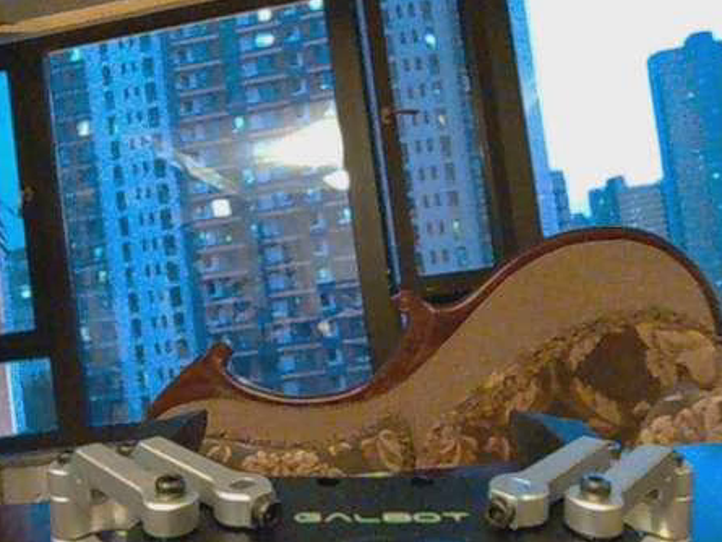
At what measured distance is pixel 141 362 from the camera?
2607 millimetres

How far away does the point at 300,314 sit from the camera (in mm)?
2567

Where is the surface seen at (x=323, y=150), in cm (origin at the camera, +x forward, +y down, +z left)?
(256.6, -48.9, 15.2)

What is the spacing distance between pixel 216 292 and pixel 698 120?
6.501 ft

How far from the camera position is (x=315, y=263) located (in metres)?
2.564

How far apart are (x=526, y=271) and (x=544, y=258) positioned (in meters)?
0.057

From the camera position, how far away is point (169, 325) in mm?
2601

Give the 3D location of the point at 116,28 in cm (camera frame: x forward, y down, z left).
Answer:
(258.9, -101.2, 102.0)

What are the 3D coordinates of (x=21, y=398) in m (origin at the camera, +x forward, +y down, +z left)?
(2.631, 0.546, 1.451)

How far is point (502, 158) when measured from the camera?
8.058 feet

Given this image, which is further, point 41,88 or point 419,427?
point 41,88

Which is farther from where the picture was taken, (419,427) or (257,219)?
(257,219)

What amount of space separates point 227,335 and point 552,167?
143.5 cm

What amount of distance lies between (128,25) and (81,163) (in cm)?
60.7

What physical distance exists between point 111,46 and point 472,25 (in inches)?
58.48

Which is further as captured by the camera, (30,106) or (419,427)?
(30,106)

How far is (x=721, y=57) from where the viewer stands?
96.23 inches

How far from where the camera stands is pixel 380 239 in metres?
2.525

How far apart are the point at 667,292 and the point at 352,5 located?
165.6 cm

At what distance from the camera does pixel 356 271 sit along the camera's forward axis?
2.551 metres

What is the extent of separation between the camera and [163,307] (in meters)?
2.602
